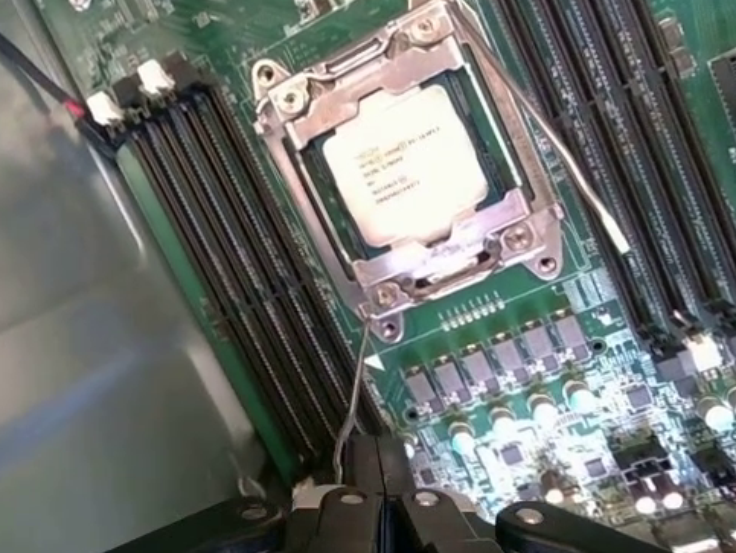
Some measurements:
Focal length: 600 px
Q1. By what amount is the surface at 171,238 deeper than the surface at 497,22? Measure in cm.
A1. 2.9 centimeters

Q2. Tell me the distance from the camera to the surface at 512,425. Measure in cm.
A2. 20.4 centimeters

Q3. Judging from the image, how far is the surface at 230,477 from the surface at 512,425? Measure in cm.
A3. 9.9 centimeters

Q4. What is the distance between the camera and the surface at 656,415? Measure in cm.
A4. 20.2 centimeters

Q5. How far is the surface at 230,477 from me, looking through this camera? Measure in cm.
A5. 20.6 centimeters

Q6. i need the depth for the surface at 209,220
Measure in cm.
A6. 20.4 centimeters

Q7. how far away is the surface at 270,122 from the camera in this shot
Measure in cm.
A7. 19.5 centimeters

